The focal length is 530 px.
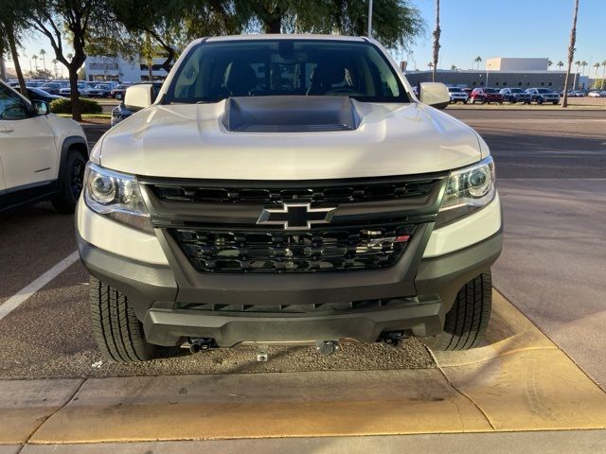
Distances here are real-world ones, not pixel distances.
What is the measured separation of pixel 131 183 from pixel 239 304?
69cm

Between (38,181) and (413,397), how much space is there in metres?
4.72

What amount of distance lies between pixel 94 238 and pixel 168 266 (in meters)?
0.41

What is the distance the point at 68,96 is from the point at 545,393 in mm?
50099

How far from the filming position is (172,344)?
243cm

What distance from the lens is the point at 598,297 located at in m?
3.94

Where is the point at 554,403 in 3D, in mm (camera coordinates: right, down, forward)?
(1284, 902, 2723)

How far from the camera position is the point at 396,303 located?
231 centimetres

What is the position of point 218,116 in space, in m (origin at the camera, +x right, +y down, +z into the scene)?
(-0.44, -0.58, 2.78)

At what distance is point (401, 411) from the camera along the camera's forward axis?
2.65m

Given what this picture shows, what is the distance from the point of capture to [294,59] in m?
3.99

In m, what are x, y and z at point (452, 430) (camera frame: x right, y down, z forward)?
(0.70, 0.96, 2.51)

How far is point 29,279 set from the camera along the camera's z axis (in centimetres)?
440

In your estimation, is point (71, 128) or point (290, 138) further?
point (71, 128)

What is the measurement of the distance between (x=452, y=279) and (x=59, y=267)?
3.64m

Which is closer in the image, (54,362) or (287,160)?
(287,160)

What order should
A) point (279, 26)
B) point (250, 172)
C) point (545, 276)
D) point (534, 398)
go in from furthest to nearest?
point (279, 26) → point (545, 276) → point (534, 398) → point (250, 172)

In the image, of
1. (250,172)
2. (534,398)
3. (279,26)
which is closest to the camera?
(250,172)

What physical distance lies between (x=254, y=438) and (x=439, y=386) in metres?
1.07

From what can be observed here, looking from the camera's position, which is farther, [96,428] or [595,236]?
[595,236]

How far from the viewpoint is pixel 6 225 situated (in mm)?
6125

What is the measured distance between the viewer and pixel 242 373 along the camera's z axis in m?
3.06

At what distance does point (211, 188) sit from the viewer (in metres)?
2.19
